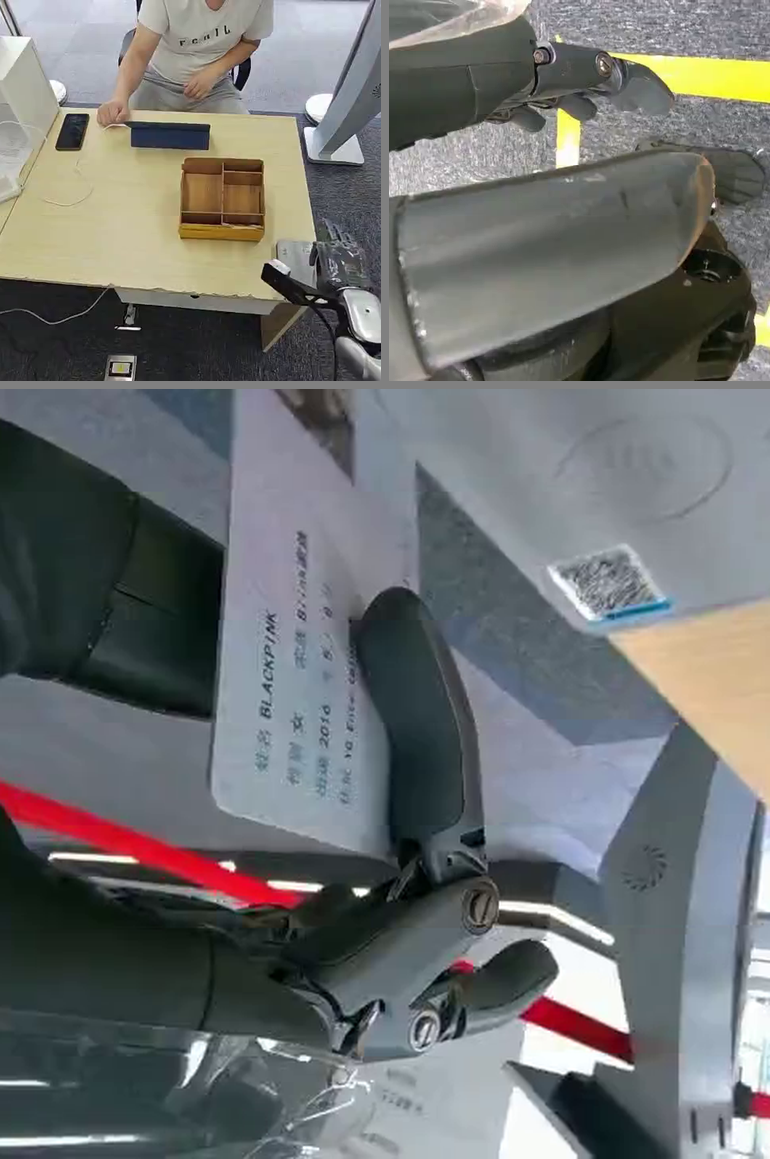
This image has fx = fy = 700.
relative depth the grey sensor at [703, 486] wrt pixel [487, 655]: -5.1 feet
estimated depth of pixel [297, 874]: 15.5 feet
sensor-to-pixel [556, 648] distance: 5.1 feet
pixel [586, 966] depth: 10.4 feet
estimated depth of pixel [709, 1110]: 3.5 feet
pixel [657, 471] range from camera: 0.4 feet
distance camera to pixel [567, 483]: 0.5 feet
